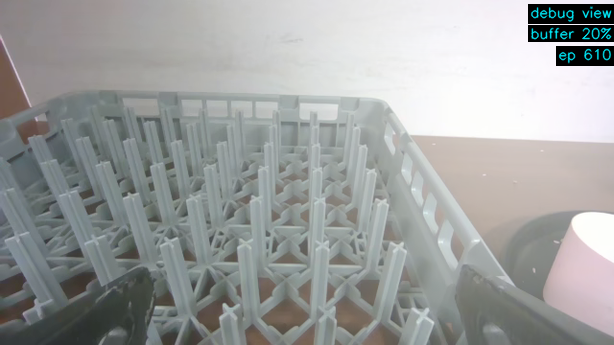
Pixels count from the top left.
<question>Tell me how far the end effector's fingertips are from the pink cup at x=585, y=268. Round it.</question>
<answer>about 26 cm</answer>
